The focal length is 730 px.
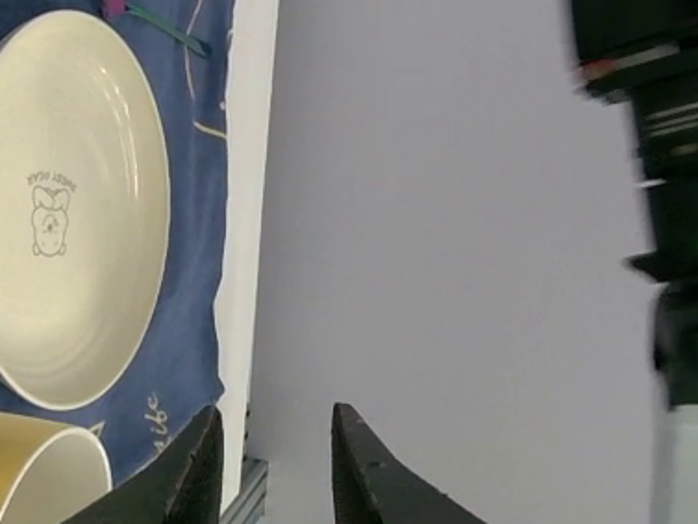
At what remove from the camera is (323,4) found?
0.87m

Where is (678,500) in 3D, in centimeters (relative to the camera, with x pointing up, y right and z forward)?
(-15.3, 21.1, 46.8)

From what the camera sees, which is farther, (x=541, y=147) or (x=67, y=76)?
(x=541, y=147)

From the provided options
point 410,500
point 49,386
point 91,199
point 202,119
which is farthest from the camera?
point 202,119

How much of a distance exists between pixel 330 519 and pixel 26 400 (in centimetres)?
66.6

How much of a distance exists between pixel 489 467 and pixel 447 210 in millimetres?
324

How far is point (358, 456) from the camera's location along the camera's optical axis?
0.361ft

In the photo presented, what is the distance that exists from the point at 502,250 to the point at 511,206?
52 mm

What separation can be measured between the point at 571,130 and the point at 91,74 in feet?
1.98

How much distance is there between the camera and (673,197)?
422mm

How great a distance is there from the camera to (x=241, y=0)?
2.139ft

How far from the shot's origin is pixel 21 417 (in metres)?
0.22

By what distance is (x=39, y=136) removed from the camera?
0.35m

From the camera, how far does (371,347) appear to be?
907mm

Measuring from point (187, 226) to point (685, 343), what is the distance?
342 millimetres

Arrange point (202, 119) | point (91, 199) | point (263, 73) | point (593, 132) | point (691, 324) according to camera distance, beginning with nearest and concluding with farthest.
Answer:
point (91, 199) < point (691, 324) < point (202, 119) < point (263, 73) < point (593, 132)

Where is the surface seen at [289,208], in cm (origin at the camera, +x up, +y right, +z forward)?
(6.5, -7.4, 90.1)

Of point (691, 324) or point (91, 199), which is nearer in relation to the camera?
point (91, 199)

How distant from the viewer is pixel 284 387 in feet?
3.05

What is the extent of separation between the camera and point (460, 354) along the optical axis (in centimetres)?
89.2

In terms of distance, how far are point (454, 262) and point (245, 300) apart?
270 mm

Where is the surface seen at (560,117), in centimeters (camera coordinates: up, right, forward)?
(15.9, 23.3, 84.6)

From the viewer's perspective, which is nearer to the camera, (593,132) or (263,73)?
(263,73)
